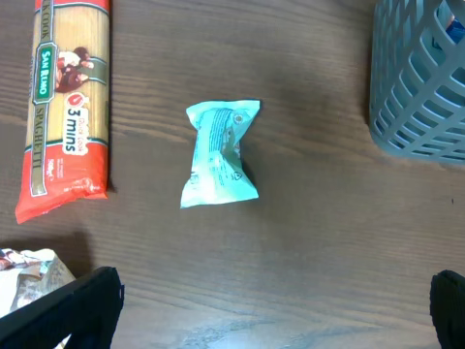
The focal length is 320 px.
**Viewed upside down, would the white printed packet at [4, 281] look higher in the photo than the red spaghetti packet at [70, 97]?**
yes

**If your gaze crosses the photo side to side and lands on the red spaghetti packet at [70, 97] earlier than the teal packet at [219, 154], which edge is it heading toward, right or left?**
right

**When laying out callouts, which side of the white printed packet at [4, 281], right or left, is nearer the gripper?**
right

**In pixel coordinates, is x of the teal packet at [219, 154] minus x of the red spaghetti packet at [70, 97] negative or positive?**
positive

